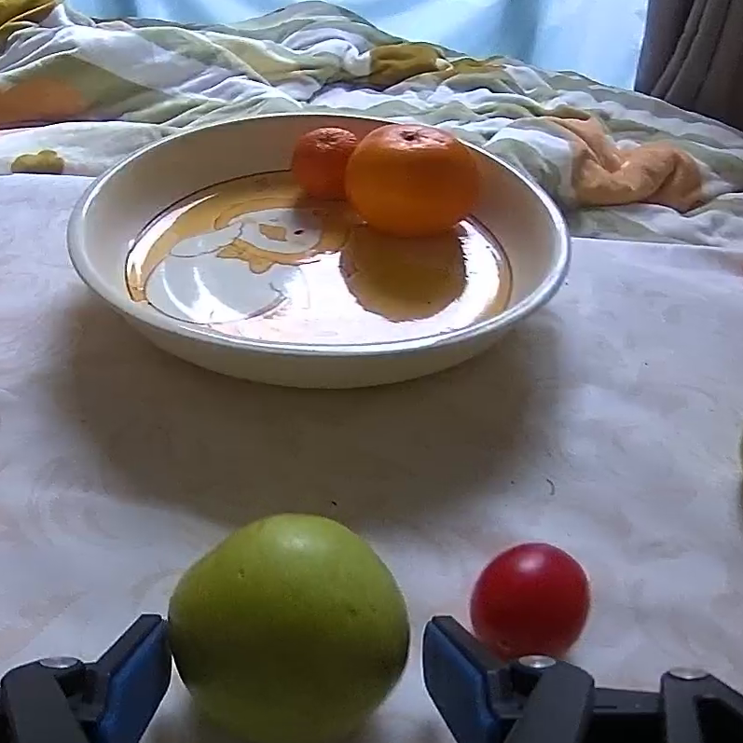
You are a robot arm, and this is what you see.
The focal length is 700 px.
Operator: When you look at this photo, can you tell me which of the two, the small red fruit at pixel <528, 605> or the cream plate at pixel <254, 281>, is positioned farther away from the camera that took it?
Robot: The cream plate.
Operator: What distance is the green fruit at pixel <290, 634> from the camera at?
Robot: Roughly 0.115 m.
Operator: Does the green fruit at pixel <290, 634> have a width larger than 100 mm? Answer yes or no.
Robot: No.
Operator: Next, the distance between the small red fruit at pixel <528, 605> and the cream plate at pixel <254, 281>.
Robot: Roughly 0.170 m.
